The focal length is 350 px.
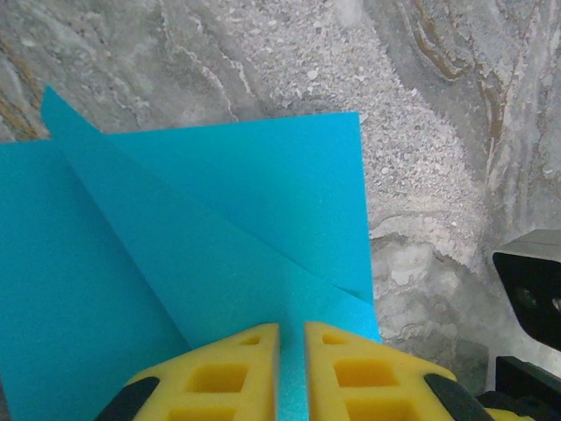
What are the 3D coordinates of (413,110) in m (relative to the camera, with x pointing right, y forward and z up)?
(0.050, 0.128, 0.037)

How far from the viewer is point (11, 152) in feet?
0.21

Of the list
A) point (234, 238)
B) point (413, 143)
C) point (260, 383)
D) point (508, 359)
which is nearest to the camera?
point (260, 383)

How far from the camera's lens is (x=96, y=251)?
0.241 ft

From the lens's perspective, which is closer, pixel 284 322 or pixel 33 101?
pixel 33 101

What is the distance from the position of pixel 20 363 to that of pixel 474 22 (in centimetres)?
19.1

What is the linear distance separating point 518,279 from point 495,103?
0.08 meters

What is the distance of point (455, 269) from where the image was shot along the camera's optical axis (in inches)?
5.83

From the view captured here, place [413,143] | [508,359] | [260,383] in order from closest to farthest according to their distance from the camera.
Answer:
1. [260,383]
2. [413,143]
3. [508,359]

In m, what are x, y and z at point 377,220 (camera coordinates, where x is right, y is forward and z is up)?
(0.034, 0.121, -0.003)

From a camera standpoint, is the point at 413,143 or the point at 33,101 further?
the point at 413,143

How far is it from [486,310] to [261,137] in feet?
0.48

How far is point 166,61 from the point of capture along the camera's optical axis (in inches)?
3.18

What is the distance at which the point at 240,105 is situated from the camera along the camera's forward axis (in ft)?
0.30

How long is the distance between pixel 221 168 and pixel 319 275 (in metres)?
0.04

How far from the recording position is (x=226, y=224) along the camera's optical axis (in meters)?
0.08

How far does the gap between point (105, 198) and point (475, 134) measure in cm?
15.0

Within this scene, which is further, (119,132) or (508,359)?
(508,359)

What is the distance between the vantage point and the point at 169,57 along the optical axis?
8.1cm

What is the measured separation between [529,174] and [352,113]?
13.5cm

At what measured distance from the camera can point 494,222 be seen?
16.4cm

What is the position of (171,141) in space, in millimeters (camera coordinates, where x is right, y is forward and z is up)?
(-25, 78, 16)

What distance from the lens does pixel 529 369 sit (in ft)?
0.50
